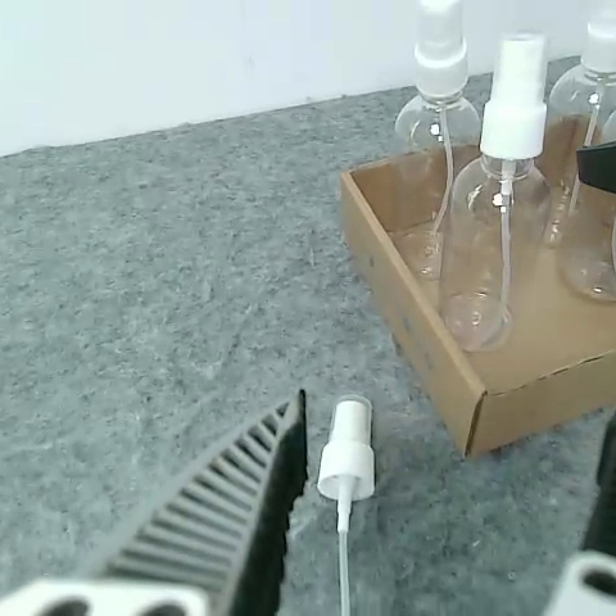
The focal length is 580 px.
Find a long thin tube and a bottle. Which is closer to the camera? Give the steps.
Long thin tube: pixel (444, 125), depth ≈ 24.1 cm
Bottle: pixel (498, 191), depth ≈ 20.8 cm
Compare the depths: 20.8 < 24.1
Closer: bottle
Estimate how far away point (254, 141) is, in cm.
36.7
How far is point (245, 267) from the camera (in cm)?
29.7
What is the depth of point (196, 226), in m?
0.318
